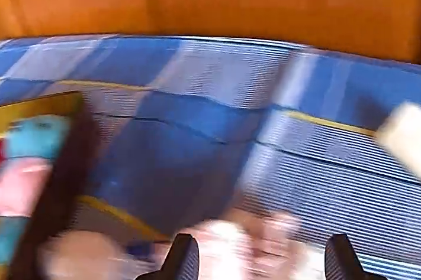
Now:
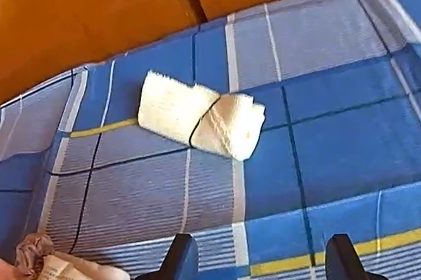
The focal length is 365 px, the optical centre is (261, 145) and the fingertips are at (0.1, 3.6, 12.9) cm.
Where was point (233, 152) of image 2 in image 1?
out of view
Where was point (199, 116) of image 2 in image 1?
out of view
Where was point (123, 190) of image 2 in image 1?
[352, 197]
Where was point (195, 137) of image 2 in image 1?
out of view
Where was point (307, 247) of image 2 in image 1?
out of view
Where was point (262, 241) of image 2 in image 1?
out of view
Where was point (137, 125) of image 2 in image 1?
[370, 139]
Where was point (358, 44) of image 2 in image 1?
out of view
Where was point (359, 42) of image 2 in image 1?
out of view
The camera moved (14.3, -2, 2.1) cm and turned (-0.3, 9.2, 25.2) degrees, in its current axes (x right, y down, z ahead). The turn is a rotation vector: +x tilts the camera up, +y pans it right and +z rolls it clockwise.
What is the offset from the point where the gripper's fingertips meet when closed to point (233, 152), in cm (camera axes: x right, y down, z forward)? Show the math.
In image 1: out of view, so can't triangulate
Depth by eye ≈ 25.3 cm
Right of the camera = (x - centre x) × depth / focal length = (233 - 261) × 25.3 / 365 = -1.9 cm
Down from the camera = (y - centre y) × depth / focal length = (152 - 145) × 25.3 / 365 = 0.5 cm
Offset = (right, down, depth) - fingertips = (-1.9, 0.5, 25.3) - (0.1, 3.6, 12.9) = (-2.0, -3.1, 12.4) cm
Between the fingers? no
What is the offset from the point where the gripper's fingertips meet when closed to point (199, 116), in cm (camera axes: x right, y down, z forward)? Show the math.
In image 1: out of view, so can't triangulate
Depth by eye ≈ 26.9 cm
Right of the camera = (x - centre x) × depth / focal length = (199 - 261) × 26.9 / 365 = -4.6 cm
Down from the camera = (y - centre y) × depth / focal length = (116 - 145) × 26.9 / 365 = -2.1 cm
Offset = (right, down, depth) - fingertips = (-4.6, -2.1, 26.9) - (0.1, 3.6, 12.9) = (-4.7, -5.7, 14.0) cm
Between the fingers? no
